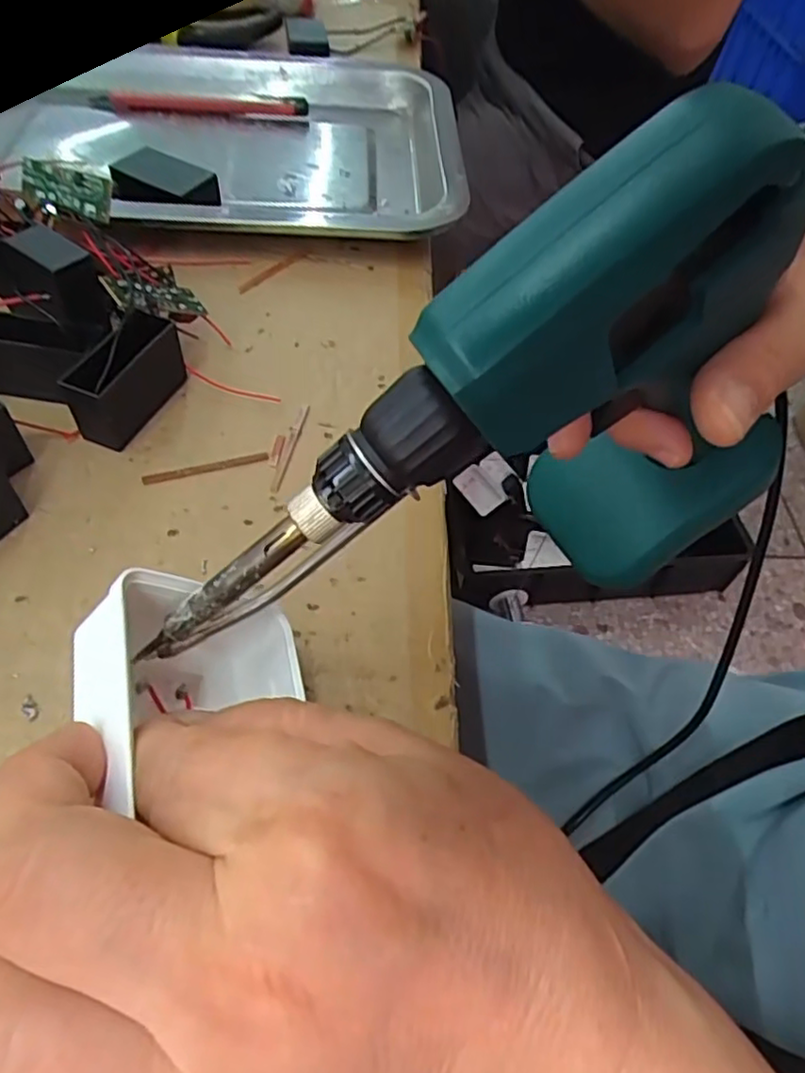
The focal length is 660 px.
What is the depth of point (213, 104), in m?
0.417
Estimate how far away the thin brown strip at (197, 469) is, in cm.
25.4
